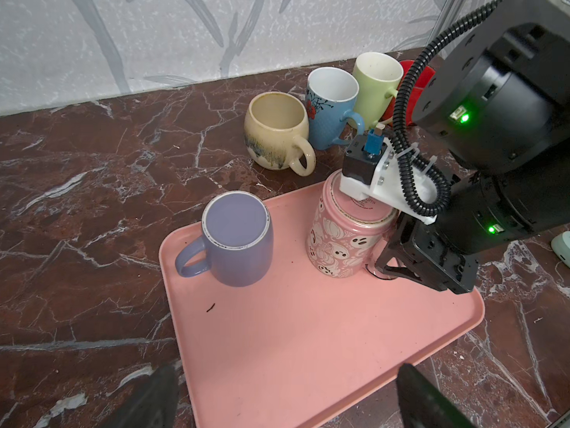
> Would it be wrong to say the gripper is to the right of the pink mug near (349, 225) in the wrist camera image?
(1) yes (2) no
(1)
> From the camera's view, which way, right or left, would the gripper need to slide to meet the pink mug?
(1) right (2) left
(1)
